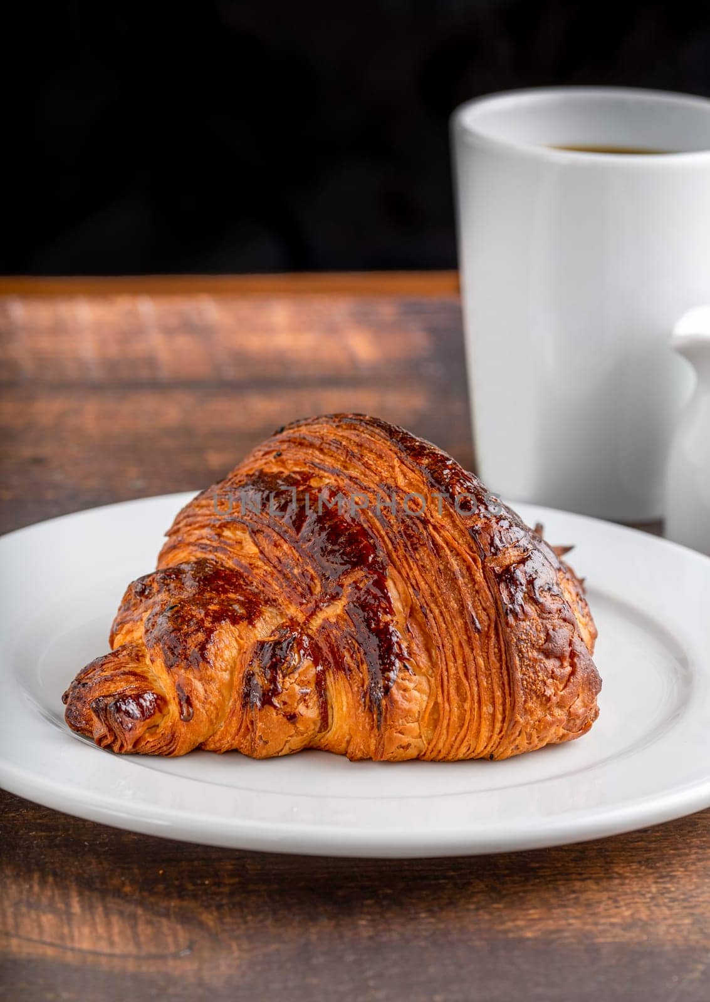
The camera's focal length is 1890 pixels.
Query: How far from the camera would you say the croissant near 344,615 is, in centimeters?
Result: 49.9 centimeters.
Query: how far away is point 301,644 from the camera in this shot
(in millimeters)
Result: 497 millimeters.
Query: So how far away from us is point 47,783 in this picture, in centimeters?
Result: 45.6 centimeters.
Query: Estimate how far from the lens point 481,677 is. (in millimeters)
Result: 493 millimeters.
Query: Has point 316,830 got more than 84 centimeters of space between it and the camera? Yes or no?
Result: No.
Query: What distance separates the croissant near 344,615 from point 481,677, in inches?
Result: 1.6 inches.
